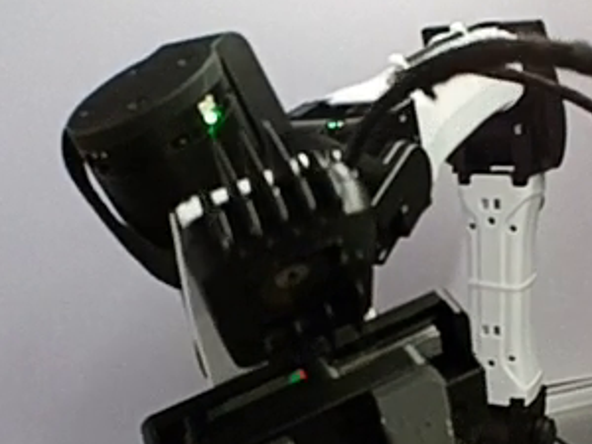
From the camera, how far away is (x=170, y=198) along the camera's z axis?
0.211m

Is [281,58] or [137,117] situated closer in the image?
[137,117]

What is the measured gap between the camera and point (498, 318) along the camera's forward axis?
1.680 ft

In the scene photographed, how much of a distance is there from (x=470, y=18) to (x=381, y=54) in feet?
0.343

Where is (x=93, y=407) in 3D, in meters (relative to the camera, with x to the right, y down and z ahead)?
(-0.253, 0.219, 0.770)

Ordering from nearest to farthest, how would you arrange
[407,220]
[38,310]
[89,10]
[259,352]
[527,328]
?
[259,352] → [407,220] → [527,328] → [89,10] → [38,310]

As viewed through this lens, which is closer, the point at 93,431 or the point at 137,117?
the point at 137,117

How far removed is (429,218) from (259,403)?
1.894 ft

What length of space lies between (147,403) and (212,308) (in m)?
0.697

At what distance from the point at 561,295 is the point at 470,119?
18.93 inches

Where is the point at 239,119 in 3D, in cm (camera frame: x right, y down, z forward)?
(-1.9, -3.4, 21.8)

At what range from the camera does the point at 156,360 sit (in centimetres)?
75.8

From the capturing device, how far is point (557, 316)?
30.66 inches

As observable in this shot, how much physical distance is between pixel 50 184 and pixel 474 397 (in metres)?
0.620

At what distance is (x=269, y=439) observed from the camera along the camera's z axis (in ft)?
0.536

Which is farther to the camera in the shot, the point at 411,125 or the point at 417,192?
the point at 411,125

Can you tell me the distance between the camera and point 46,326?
0.747 meters

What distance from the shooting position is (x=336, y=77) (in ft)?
2.274

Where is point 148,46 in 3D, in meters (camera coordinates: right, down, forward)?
(-0.158, -0.186, 0.683)

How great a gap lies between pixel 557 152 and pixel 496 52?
1.266ft

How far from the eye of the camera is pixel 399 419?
16.0 cm

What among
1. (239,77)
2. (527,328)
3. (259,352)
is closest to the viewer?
(259,352)

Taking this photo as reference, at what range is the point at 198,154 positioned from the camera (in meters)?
0.209
